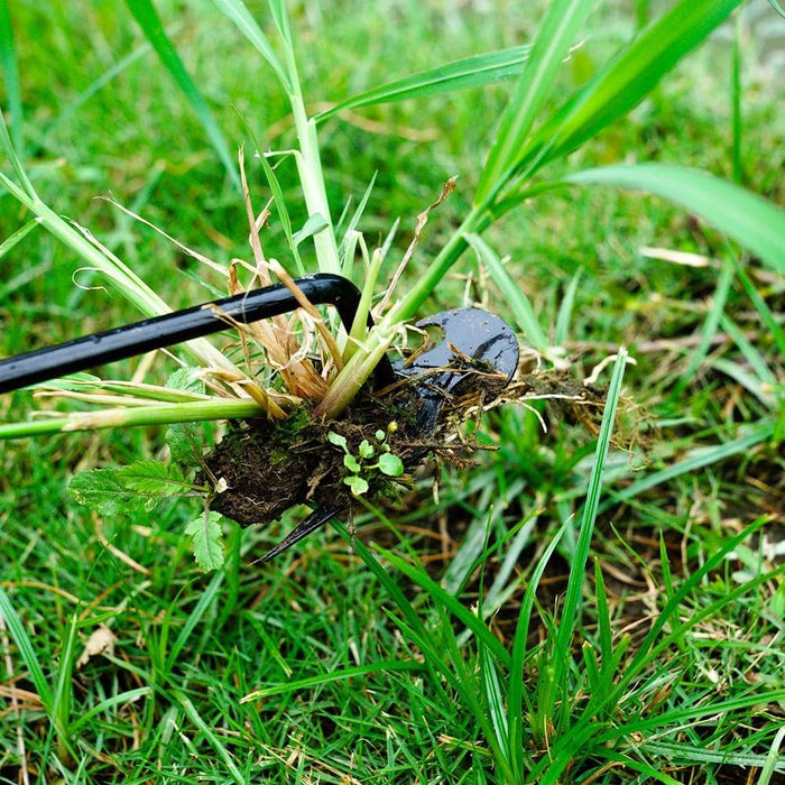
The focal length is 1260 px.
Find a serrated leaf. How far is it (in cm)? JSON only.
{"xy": [125, 487], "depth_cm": 42.1}
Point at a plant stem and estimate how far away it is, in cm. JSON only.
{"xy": [313, 174], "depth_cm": 44.6}
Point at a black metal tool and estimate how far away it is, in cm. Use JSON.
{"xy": [437, 380], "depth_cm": 43.4}
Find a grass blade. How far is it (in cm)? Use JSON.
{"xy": [585, 529], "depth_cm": 40.7}
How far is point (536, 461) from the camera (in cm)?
52.2
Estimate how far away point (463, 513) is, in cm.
53.2
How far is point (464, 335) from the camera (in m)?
0.447
